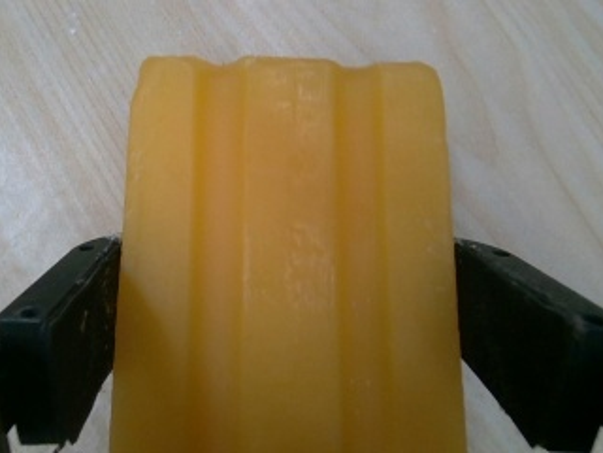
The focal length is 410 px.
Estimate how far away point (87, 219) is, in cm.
11.8
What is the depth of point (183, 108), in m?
0.081
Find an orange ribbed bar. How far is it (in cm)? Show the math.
Location: (287, 350)
Edge pixels: (123, 255), (451, 255)
Size in the image = 451 − 123 = 328 px
True size ≈ 6.3 cm
Depth = focal length × true size / size in the image = 410 × 6.3 / 328 = 7.9 cm
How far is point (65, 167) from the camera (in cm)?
12.0
